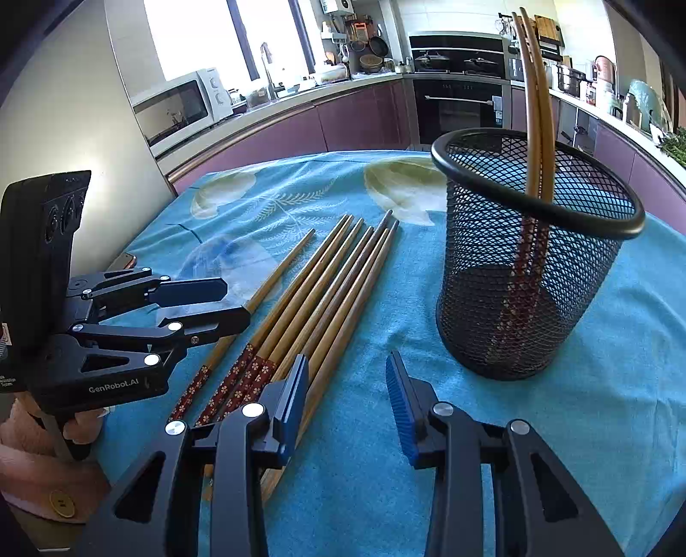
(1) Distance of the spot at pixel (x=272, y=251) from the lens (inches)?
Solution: It's about 8.8 inches away.
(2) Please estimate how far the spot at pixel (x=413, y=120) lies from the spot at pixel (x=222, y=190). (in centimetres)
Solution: Roughly 220.5 centimetres.
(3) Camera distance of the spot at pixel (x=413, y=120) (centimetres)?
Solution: About 188.1 centimetres from the camera.
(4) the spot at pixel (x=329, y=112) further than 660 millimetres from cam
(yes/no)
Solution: Yes
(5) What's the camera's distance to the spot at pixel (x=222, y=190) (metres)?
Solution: Somewhere near 0.361 metres.
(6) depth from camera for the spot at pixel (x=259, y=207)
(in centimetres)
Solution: 28.0 centimetres.
